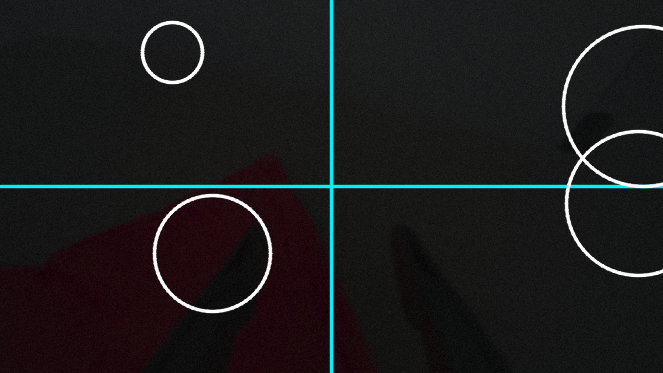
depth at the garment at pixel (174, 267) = 0.25 m.
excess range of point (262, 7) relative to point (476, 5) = 0.10 m.
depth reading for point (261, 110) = 0.36 m.
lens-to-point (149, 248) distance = 0.26 m.
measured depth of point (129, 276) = 0.25 m.
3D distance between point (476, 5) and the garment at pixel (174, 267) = 0.46 m.
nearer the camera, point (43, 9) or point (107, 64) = Point (107, 64).
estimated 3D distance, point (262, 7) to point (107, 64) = 0.25 m.
